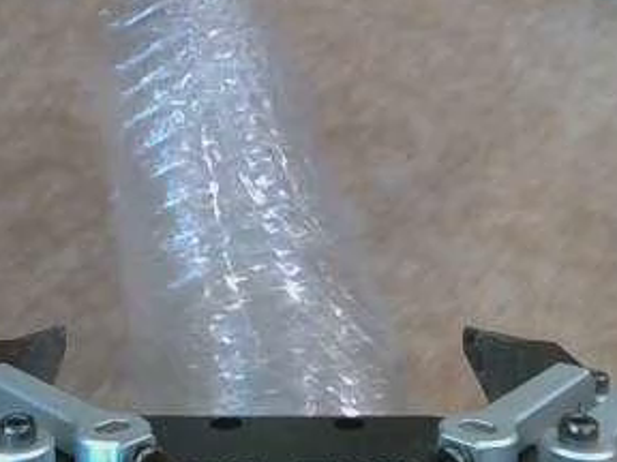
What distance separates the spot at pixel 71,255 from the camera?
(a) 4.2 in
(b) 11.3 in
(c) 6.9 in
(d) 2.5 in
(b)
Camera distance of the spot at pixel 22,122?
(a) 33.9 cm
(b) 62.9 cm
(a)
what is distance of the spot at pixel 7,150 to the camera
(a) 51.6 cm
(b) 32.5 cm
(b)
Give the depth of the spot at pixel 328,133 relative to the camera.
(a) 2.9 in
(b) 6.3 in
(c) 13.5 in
(c)
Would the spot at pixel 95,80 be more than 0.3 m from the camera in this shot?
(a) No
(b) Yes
(b)
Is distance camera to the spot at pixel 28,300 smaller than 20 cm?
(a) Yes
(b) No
(b)
